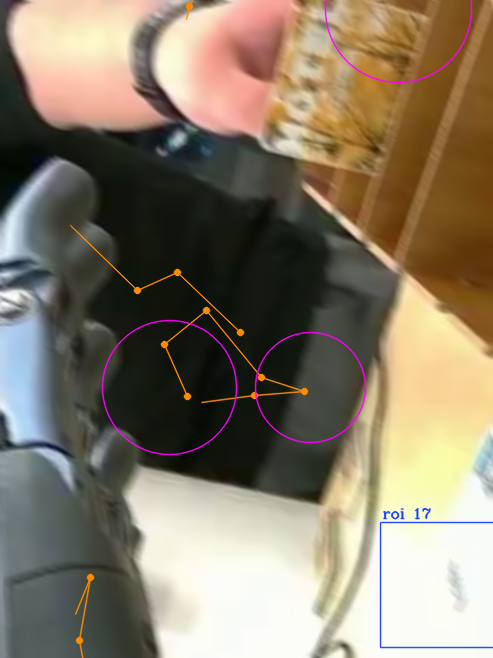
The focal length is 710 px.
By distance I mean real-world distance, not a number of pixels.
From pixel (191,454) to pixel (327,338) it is 0.180 metres.
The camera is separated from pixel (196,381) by 0.673 metres.
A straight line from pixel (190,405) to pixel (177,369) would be 0.041 metres long.
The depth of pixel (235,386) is 0.682 metres.
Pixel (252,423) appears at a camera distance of 0.696 metres.
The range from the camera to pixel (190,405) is 0.683 metres.
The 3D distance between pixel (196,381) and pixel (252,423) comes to 0.072 metres.
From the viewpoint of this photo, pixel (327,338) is 0.682 metres away.
